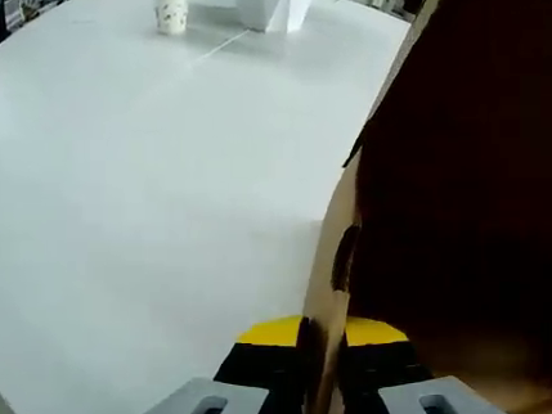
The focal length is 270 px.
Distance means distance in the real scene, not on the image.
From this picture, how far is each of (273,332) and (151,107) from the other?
0.892ft

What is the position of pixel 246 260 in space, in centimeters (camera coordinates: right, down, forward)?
(-2.1, 3.7, 18.7)

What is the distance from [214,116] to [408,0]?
8.748ft

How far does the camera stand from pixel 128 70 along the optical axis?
0.31m

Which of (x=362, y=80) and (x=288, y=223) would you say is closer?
(x=288, y=223)

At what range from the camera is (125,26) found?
1.379 feet

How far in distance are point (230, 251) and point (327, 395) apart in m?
0.13

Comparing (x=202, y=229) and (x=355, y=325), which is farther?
(x=202, y=229)

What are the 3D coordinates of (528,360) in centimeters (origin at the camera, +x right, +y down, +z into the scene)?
(19.2, 13.1, 11.9)

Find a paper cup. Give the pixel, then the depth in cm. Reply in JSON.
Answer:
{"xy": [173, 8], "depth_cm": 34.0}

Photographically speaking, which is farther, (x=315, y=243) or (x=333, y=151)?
(x=333, y=151)

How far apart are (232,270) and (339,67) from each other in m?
0.34

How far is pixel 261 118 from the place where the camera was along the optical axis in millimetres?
273

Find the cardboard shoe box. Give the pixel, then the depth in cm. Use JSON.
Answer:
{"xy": [469, 277], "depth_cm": 16.9}

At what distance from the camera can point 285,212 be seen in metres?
0.21

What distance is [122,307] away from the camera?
0.510 ft

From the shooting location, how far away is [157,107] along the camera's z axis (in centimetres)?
26.9

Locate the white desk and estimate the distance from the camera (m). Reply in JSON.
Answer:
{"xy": [122, 187], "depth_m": 0.208}

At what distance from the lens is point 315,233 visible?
205 mm

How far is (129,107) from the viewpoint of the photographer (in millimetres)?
266
